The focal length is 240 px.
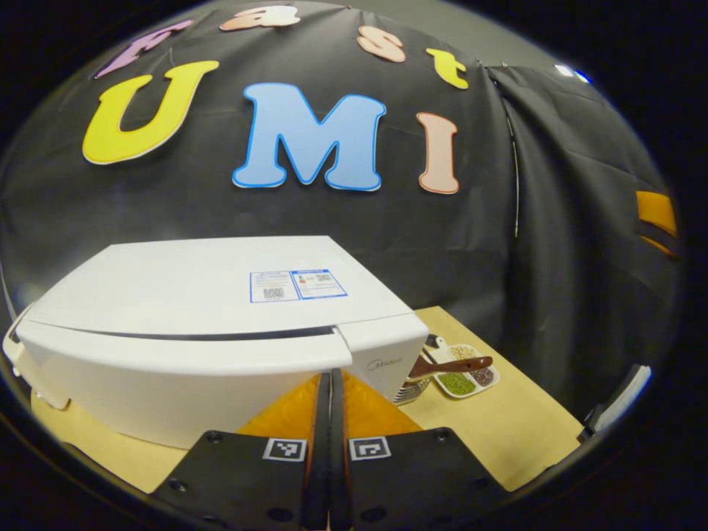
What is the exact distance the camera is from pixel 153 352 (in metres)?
0.110

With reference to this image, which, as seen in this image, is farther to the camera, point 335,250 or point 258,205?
point 258,205

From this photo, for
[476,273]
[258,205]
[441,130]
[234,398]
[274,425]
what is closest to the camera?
[274,425]

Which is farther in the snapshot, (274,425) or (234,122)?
(234,122)

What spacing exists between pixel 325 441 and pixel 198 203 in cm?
53.9

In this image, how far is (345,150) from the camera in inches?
20.34

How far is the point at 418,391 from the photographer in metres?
0.358

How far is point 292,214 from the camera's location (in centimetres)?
52.9

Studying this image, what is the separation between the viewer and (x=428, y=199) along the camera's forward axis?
0.655 m

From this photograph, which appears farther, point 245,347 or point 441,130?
point 441,130

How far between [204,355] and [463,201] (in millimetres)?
805

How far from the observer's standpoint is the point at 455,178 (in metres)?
0.670

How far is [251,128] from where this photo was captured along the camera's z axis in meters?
0.402

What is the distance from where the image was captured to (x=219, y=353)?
0.129m

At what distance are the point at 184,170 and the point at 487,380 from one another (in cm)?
85.5

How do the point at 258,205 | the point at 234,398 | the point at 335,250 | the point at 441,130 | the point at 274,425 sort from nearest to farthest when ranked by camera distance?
1. the point at 274,425
2. the point at 234,398
3. the point at 335,250
4. the point at 258,205
5. the point at 441,130

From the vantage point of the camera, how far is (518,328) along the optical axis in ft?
2.581

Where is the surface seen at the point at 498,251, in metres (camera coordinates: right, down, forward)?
(0.572, -0.066, 0.807)

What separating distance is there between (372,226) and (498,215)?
1.787 feet

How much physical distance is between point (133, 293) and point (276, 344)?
173 millimetres

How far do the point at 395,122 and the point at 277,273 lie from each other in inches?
22.79

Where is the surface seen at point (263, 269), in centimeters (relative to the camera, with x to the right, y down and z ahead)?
(-10.2, 0.5, 25.3)

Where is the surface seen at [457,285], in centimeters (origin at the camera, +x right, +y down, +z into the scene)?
(37.4, 8.0, 78.8)
